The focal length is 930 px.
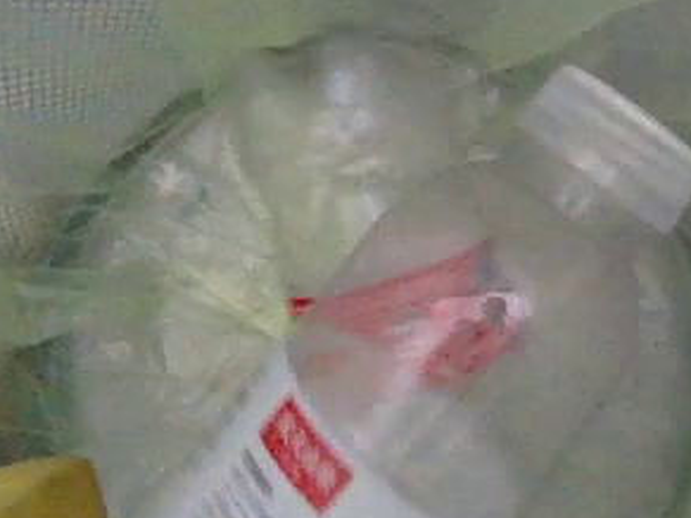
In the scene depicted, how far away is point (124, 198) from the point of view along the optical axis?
0.996 ft

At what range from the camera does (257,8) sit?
0.761 ft

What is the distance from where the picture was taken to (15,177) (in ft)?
0.783

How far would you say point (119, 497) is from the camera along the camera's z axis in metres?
0.304

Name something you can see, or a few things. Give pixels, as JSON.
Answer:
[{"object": "clear bottle", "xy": [440, 383]}]
